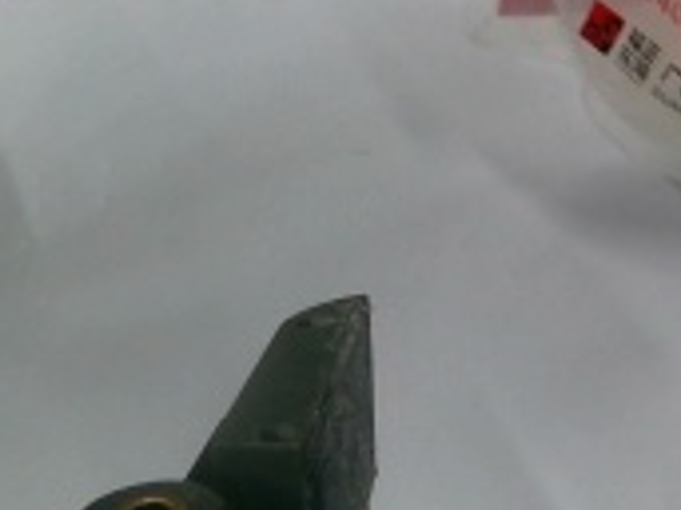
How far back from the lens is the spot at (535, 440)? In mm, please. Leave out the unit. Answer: 182
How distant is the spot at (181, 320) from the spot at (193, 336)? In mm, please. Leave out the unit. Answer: 7
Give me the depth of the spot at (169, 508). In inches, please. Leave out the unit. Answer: 2.9
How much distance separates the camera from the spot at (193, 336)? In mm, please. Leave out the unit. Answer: 237
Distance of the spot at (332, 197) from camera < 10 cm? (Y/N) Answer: N
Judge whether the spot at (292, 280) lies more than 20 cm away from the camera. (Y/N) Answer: Y
